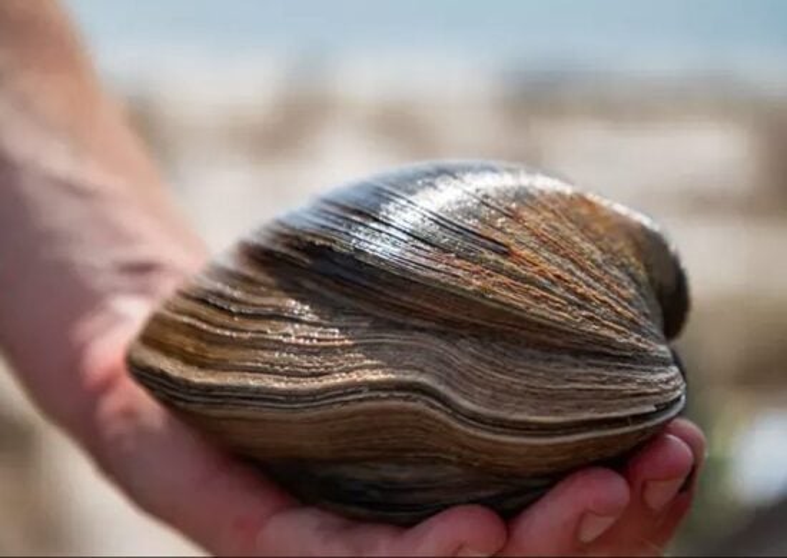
How long is the clam shell physically?
11.3 centimetres
What distance separates the clam shell from the camera?
46.5 centimetres
